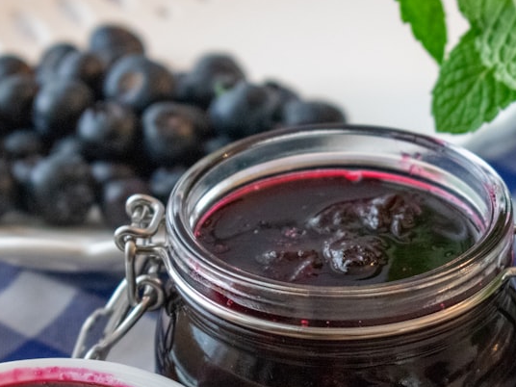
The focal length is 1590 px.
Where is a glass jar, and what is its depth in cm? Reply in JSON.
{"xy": [348, 346], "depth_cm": 33.4}
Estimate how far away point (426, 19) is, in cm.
41.6
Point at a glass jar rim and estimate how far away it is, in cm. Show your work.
Location: (342, 301)
Endpoints: (168, 238), (512, 226)
Size in the image = √((512 − 168)² + (238 − 226)²) = 344 px
Actual size ≈ 7.5 cm
Depth = focal length × actual size / size in the image = 1590 × 7.5 / 344 = 34.7 cm
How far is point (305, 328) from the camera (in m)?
0.333
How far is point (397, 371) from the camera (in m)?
0.339
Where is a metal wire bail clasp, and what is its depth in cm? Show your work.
Location: (134, 281)
Endpoints: (99, 358), (159, 202)
Size in the image = √((159 − 99)² + (358 − 202)²) = 167 px
Actual size ≈ 3.9 cm
Depth = focal length × actual size / size in the image = 1590 × 3.9 / 167 = 37.1 cm
